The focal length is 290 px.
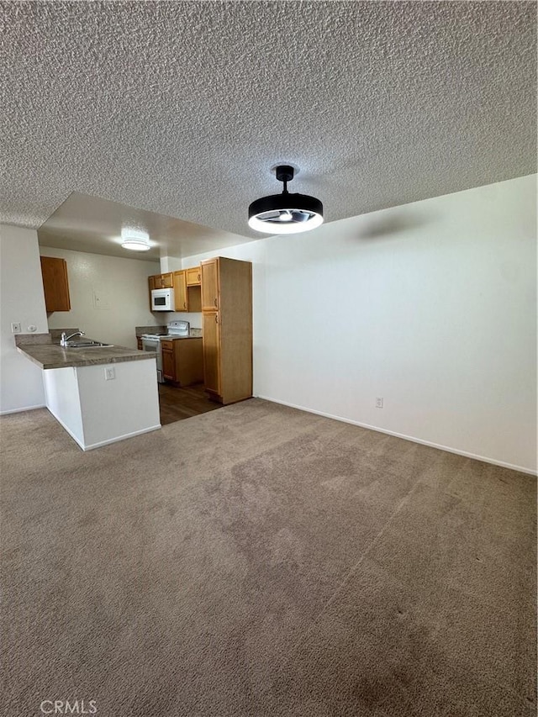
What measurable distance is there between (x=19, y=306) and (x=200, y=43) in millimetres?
3929

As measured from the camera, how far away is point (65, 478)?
7.73 feet

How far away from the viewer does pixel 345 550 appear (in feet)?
5.48

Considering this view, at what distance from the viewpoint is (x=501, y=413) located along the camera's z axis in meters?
2.47

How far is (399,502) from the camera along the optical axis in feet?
6.80

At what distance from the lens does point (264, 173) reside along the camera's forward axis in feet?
7.18

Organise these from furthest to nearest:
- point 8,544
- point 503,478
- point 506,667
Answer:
point 503,478, point 8,544, point 506,667

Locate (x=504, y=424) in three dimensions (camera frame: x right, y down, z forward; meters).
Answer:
(1.99, 0.56, 2.47)

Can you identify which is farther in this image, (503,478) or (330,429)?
(330,429)

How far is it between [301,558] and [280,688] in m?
0.58

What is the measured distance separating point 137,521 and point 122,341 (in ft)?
15.6

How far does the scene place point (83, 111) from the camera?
59.2 inches

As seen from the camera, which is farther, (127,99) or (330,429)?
(330,429)

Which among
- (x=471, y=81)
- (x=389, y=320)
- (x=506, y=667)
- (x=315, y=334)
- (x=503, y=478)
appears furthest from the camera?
(x=315, y=334)

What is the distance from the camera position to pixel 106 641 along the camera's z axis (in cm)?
120

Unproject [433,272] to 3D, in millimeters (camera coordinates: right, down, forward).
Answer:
(1525, -795, 2707)

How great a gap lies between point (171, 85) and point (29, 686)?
247 cm

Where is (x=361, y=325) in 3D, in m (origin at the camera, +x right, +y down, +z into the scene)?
(1.03, -0.37, 3.27)

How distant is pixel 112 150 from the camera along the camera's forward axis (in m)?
1.88

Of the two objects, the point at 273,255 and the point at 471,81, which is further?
the point at 273,255

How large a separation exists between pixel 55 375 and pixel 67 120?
9.31 ft

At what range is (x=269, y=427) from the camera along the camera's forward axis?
11.2 ft

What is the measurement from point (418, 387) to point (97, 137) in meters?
3.21
